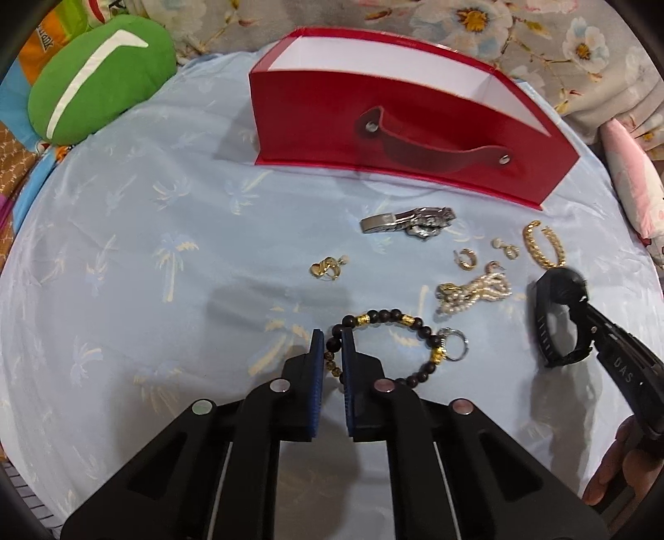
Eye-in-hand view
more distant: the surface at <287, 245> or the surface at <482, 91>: the surface at <482, 91>
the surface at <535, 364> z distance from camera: 142 mm
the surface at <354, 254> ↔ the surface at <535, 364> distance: 170 mm
